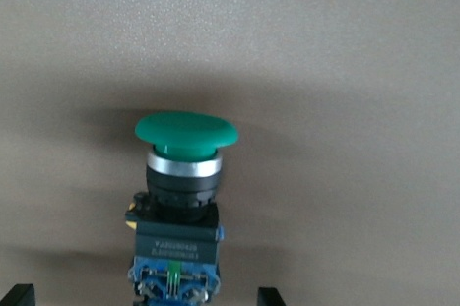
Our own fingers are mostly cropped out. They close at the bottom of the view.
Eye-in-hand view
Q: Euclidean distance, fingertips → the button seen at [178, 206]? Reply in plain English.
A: Distance from the fingertips to the button seen at [178, 206]: 4.9 cm.
